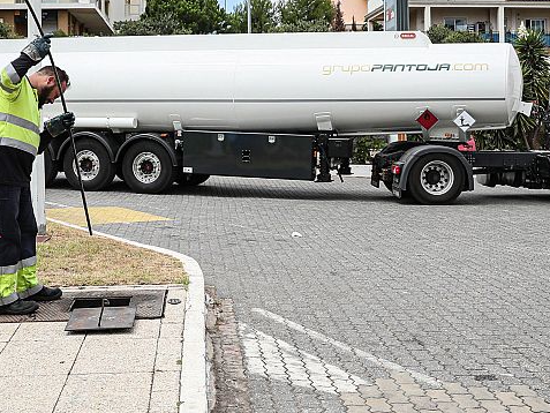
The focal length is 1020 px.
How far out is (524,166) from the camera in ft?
62.5

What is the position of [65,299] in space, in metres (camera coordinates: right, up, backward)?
(-1.62, -0.72, -7.89)

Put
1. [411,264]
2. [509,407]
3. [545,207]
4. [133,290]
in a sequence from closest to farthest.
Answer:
1. [509,407]
2. [133,290]
3. [411,264]
4. [545,207]

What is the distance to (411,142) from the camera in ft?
62.8

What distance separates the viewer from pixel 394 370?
6344 millimetres

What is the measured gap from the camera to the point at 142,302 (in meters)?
7.68

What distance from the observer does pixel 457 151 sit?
1848 cm

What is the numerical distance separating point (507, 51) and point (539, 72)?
1039 centimetres

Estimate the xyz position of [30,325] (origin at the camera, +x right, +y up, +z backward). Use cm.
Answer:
(-169, -82, -707)

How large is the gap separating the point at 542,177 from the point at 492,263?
860 centimetres

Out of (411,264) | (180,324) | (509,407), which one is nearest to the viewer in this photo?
(509,407)

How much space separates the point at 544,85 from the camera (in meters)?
24.3

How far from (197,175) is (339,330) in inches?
554

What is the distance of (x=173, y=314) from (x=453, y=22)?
62.6 meters

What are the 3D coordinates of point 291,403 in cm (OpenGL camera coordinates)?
(9, -109, -568)

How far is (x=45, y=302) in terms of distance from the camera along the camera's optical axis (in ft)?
25.6

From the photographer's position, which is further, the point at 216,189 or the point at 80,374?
the point at 216,189

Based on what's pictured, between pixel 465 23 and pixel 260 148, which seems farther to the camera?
pixel 465 23

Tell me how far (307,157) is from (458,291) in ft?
34.0

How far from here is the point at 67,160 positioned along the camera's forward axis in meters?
20.5

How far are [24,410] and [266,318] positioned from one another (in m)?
3.07

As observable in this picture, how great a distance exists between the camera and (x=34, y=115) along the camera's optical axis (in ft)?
25.8

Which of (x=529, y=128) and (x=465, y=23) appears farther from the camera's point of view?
(x=465, y=23)
